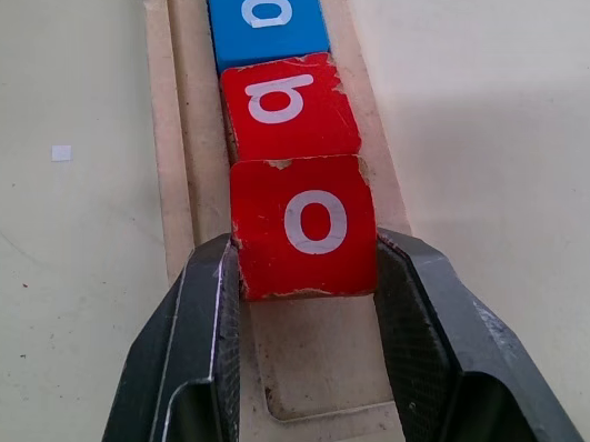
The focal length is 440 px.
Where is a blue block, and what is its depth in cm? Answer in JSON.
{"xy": [265, 11], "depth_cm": 12.5}
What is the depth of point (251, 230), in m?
0.094
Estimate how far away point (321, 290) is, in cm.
8.9
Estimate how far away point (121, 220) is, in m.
0.115
